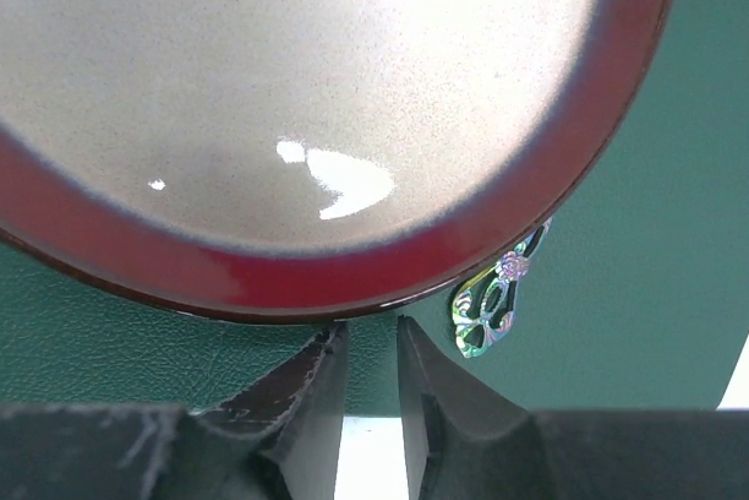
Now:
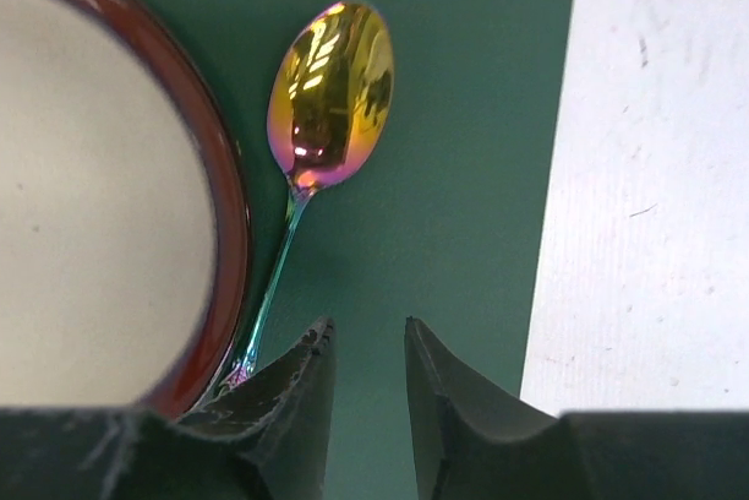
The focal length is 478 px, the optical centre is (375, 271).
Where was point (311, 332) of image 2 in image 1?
on the gripper
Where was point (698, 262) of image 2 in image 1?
out of view
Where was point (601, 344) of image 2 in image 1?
out of view
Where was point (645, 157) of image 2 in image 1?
out of view
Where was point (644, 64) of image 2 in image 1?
out of view
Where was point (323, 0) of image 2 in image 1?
out of view
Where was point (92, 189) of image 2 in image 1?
out of view
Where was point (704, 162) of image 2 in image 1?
out of view
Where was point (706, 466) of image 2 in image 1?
on the gripper
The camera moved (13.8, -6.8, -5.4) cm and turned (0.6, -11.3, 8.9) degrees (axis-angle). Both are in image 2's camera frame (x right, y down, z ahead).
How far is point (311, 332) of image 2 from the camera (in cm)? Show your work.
Match in image 1: it moves with the camera, so can't triangulate
Depth by eye: about 12.6 cm
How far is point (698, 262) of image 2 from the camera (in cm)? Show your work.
Match in image 1: out of view, so can't triangulate
Depth by eye: about 22.4 cm
